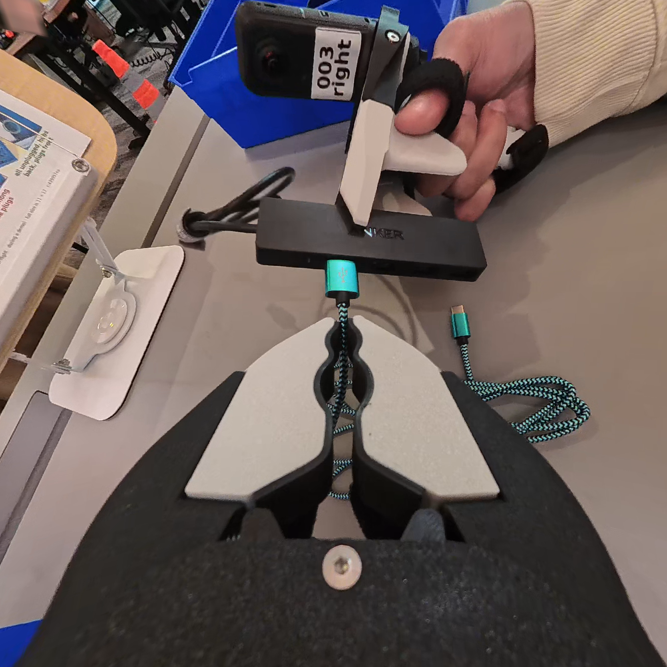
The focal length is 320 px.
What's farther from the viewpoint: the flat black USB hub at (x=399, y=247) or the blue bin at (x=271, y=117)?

the blue bin

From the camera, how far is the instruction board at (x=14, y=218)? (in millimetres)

approximately 282 millimetres

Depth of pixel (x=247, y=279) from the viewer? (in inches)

approximately 13.6 inches

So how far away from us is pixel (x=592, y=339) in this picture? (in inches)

approximately 7.1 inches

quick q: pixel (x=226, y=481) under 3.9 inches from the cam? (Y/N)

Y

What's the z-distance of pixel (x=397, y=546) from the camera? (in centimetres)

approximately 5.0 centimetres

